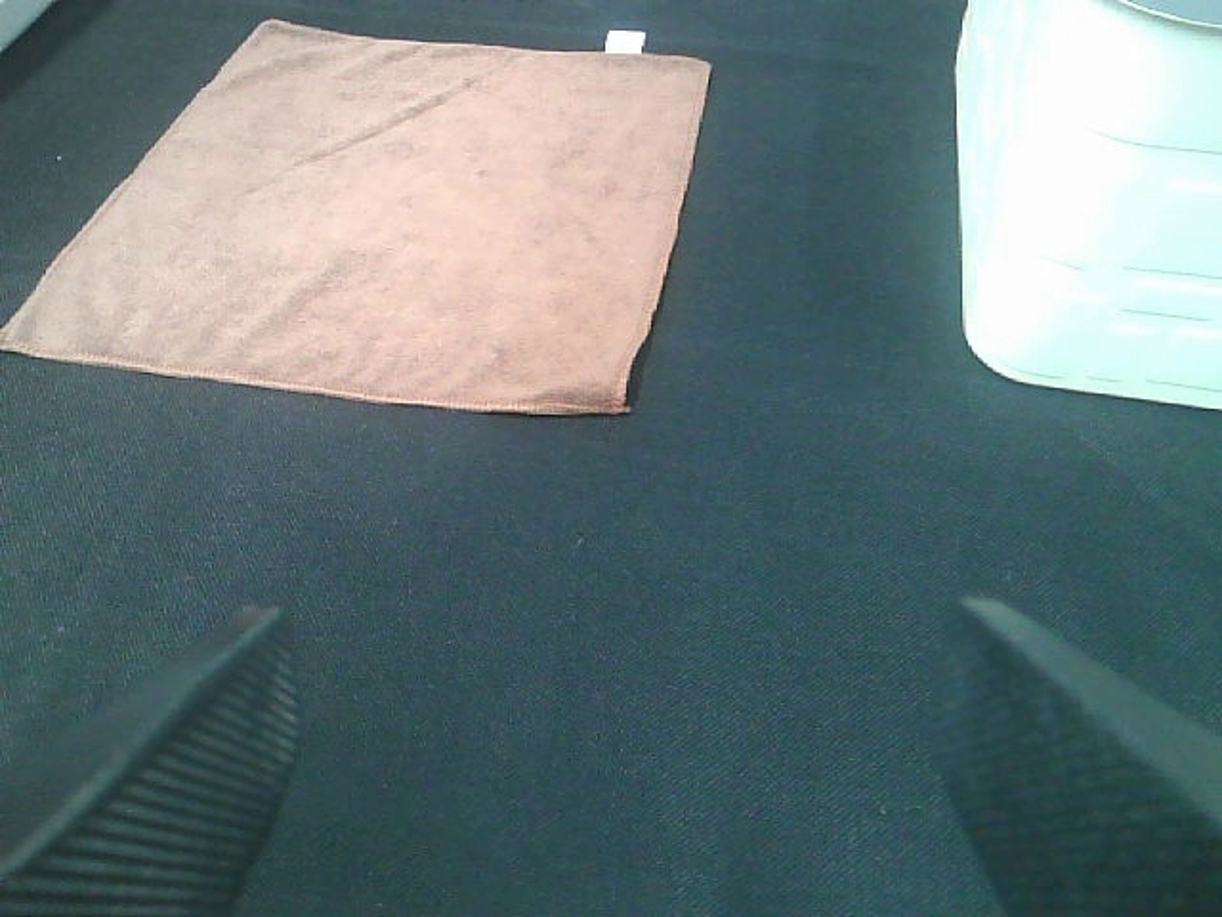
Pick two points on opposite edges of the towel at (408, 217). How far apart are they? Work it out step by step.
Real span ≈ 33.3 cm
Endpoints: (114, 192), (673, 241)
Span in the image = √((673 - 114)² + (241 - 192)²) = 561 px
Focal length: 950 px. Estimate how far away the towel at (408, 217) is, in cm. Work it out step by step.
Distance = focal length × real span / span in the image = 950 × 33.3 / 561 = 56.4 cm
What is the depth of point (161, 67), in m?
0.658
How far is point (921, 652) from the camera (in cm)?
38.6
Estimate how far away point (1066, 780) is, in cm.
9.2
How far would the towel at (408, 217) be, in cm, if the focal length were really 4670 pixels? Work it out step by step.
Distance = focal length × real span / span in the image = 4670 × 33.3 / 561 = 277.2 cm
